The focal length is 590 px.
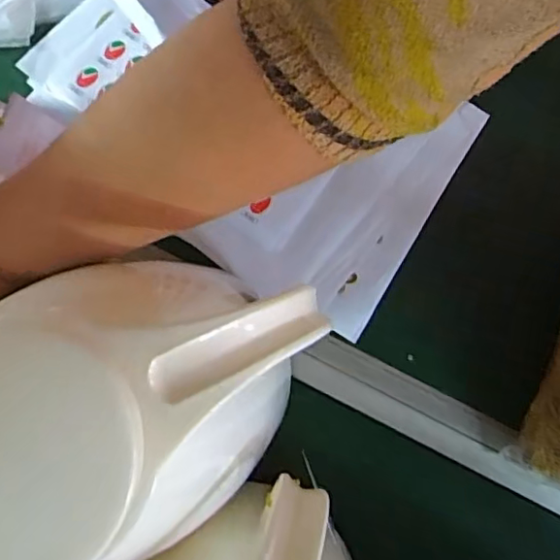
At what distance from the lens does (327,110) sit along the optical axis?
0.25 meters

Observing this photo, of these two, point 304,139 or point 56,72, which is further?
point 56,72

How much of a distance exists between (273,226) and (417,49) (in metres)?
0.26

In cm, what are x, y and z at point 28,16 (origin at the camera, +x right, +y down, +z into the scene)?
(-20.9, -22.1, 48.7)

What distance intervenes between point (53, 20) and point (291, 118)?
0.34 metres

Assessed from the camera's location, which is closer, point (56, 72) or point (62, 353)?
point (62, 353)

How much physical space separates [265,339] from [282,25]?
132 millimetres

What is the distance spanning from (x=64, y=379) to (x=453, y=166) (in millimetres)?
357

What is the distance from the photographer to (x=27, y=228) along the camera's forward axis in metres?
0.28

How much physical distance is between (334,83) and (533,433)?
29.9 centimetres

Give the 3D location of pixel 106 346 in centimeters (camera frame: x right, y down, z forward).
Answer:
(-6.2, 2.3, 21.8)

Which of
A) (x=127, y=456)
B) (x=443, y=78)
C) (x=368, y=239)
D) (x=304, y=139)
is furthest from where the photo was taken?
(x=368, y=239)

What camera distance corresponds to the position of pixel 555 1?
0.619 ft

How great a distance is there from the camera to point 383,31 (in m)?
0.21

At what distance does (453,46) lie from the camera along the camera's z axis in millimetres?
212

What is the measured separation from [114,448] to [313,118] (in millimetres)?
151

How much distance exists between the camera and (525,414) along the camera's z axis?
0.42 metres

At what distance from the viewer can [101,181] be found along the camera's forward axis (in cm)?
26.6

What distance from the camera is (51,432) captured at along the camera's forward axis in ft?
0.68

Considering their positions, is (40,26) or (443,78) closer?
(443,78)

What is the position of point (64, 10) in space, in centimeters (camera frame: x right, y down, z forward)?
(-18.2, -22.9, 49.2)

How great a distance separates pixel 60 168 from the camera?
27.2 cm

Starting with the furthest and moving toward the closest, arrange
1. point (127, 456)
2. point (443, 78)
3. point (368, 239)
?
point (368, 239), point (443, 78), point (127, 456)
